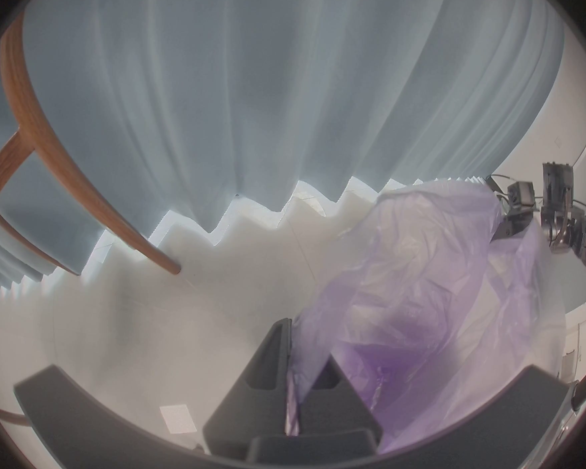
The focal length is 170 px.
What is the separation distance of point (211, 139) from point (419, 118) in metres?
0.509

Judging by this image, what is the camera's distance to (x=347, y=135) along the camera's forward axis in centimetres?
34.9

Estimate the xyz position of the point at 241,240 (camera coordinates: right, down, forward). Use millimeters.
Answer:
(-131, 16, 431)

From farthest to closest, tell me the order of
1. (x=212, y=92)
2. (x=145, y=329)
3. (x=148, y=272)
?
1. (x=148, y=272)
2. (x=145, y=329)
3. (x=212, y=92)

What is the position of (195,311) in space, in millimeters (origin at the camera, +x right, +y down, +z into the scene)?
(-209, 167, 325)

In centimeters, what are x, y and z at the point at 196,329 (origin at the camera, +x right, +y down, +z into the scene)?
(-20.1, 20.1, 30.7)

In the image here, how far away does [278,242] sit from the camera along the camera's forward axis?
1.470ft

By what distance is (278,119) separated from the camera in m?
0.245

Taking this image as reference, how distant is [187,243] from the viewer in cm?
39.8

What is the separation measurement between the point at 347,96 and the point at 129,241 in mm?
475

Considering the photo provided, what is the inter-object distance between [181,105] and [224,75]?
86 millimetres

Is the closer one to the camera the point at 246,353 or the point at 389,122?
the point at 246,353

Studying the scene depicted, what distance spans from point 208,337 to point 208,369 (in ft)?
0.222

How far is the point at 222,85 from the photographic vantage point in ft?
0.667

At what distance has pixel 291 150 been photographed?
0.954 ft

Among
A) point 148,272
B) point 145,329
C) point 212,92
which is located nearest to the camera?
point 212,92

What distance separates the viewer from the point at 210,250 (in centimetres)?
40.2

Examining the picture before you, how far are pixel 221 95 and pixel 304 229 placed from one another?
36.7 cm

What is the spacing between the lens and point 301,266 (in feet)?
1.397

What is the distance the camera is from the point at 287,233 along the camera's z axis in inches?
18.42

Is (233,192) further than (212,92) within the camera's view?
Yes

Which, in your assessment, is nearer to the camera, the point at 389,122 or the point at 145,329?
the point at 145,329

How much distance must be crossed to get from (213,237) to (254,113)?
0.997ft
